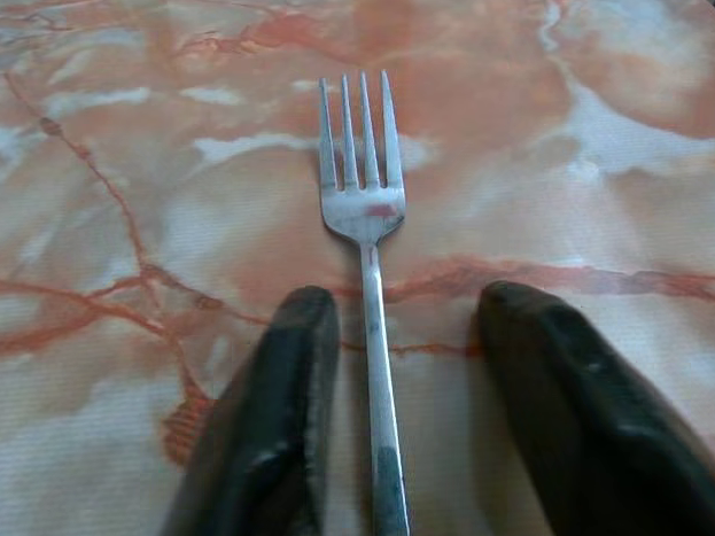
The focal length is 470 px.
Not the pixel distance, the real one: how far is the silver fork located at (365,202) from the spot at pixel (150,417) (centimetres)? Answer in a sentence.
The real-world distance between the silver fork located at (365,202) and the spot at pixel (150,417) is approximately 7.4 centimetres.
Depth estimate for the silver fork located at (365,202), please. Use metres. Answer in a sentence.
In this image, the depth of the silver fork located at (365,202) is roughly 0.127 metres.
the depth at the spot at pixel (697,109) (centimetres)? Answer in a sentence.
The spot at pixel (697,109) is at a depth of 14.2 centimetres.
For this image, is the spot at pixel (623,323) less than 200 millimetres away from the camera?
yes
